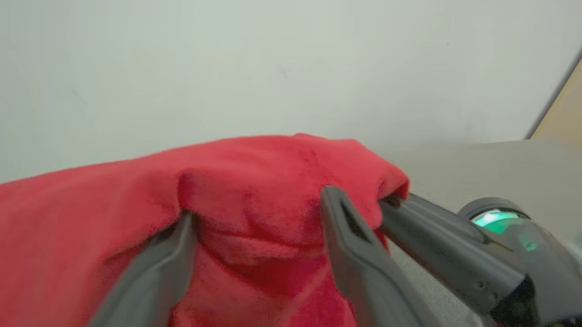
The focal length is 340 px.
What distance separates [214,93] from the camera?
28.56 inches

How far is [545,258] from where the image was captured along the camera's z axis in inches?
5.70

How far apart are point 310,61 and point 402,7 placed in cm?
27.6

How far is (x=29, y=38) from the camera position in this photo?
1.619ft

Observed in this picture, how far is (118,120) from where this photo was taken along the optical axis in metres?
0.640

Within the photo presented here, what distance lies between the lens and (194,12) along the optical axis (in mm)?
616

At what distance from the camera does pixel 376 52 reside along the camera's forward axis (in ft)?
2.970

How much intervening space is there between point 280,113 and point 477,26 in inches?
26.16

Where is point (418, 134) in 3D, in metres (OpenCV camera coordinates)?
(0.431, -0.100, 1.212)

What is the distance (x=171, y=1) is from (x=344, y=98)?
0.510m

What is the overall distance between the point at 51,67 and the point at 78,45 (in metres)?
0.059

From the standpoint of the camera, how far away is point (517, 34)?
118.3 centimetres

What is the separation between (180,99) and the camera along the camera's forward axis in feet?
2.262

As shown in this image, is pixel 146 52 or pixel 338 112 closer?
pixel 146 52

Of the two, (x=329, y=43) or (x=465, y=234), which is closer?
(x=465, y=234)

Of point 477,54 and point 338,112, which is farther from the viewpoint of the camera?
point 477,54

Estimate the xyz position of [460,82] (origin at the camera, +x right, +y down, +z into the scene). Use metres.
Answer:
(0.546, -0.261, 1.167)
